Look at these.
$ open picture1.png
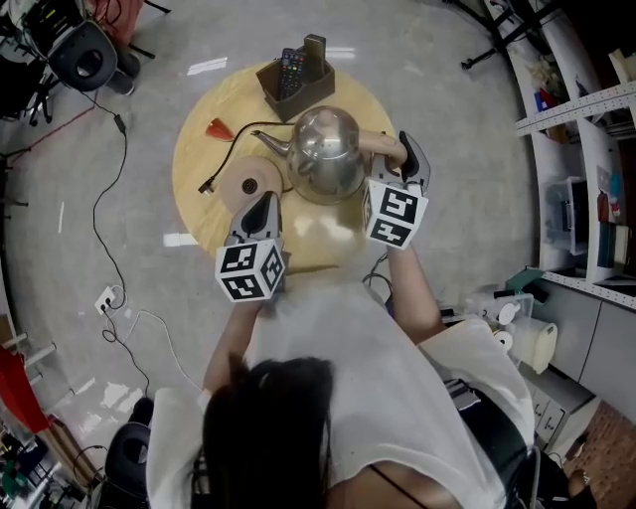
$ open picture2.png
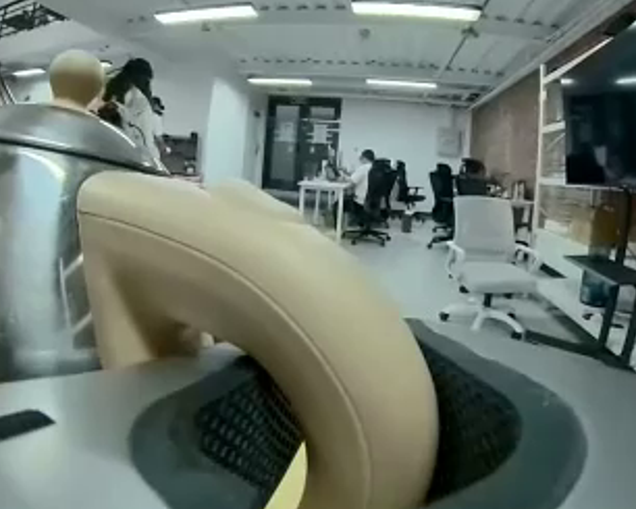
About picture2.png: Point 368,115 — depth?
4.75 m from the camera.
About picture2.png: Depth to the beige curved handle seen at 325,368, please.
The camera is 0.07 m from the beige curved handle seen at 325,368.
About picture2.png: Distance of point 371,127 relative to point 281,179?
Around 1.77 m, point to point.
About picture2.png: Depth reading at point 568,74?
Approximately 1.29 m.
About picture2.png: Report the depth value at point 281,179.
Roughly 5.28 m.
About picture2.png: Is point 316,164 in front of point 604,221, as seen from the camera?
No
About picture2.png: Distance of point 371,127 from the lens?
Close to 4.80 m.
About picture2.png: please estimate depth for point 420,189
The camera is 4.98 m from point 420,189.
